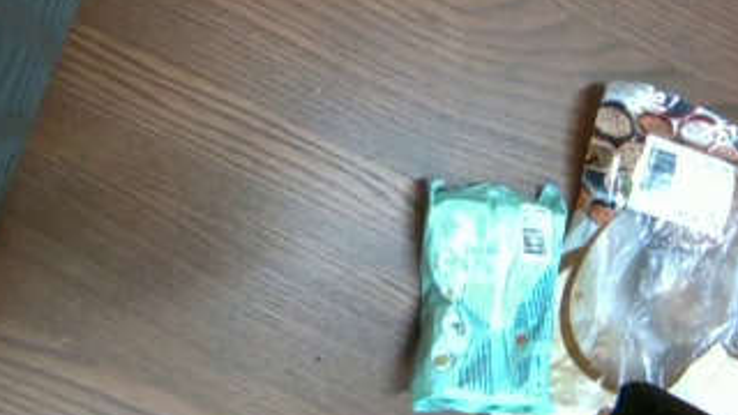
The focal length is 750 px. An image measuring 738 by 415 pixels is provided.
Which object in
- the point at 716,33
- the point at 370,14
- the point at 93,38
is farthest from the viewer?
the point at 716,33

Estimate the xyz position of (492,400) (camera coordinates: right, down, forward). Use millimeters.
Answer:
(60, 96, 401)

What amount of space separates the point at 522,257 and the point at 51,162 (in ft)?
0.834

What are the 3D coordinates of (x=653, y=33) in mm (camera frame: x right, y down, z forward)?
(158, -99, 444)

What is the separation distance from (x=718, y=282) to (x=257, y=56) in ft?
0.887

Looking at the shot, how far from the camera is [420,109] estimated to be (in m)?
0.420

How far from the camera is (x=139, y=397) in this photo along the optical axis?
399 mm

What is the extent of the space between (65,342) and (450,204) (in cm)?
21.8

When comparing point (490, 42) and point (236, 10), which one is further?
point (490, 42)

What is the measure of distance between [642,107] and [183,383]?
0.935 ft

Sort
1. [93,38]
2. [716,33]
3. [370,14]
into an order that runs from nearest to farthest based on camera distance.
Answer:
1. [93,38]
2. [370,14]
3. [716,33]

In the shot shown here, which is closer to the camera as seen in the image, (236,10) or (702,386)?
(236,10)

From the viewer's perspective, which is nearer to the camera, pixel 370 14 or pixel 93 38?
pixel 93 38

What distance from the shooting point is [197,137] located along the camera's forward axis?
39.6 centimetres

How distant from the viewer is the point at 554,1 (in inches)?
16.98

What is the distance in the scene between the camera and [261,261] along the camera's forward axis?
40.8 centimetres

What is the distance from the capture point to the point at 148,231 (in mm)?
394

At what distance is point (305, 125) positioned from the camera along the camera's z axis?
1.337 feet

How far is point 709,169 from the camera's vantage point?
0.417 m

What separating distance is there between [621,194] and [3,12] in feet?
1.045

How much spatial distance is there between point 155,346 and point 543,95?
25.4 centimetres

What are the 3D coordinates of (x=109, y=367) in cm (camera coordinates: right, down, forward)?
(-14.0, 8.7, 39.5)

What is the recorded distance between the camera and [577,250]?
424mm
